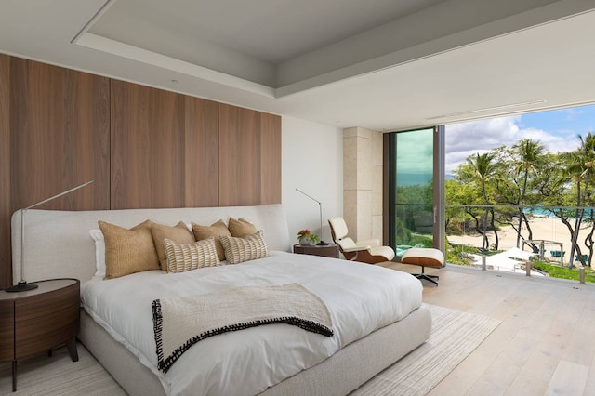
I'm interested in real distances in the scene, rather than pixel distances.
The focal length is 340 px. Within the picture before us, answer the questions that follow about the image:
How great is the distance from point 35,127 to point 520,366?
446 cm

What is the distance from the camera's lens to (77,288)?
268cm

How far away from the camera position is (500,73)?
340 centimetres

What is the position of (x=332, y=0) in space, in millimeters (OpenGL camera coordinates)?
(294, 1669, -2875)

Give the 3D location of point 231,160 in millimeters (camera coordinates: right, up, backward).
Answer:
(-881, 499, -4512)

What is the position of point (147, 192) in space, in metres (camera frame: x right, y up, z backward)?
(-1.65, 0.06, -3.74)

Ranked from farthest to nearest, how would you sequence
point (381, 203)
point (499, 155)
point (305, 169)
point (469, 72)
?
1. point (499, 155)
2. point (381, 203)
3. point (305, 169)
4. point (469, 72)

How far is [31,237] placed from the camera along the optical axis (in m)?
2.85

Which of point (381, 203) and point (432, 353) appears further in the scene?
point (381, 203)

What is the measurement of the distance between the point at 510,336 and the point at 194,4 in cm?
406

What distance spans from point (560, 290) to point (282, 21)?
4884 mm

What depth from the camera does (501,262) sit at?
228 inches

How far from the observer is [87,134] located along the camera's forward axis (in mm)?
3338

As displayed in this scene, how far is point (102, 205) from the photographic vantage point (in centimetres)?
343

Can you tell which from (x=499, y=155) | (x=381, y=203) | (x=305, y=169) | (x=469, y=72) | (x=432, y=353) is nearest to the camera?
(x=432, y=353)

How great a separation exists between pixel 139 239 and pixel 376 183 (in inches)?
182

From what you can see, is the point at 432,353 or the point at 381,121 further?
the point at 381,121

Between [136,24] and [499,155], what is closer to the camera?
[136,24]

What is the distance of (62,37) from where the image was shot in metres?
2.62

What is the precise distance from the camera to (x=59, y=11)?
225cm

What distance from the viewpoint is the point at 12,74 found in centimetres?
293

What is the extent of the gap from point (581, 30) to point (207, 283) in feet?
11.0

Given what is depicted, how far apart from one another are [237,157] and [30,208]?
90.9 inches
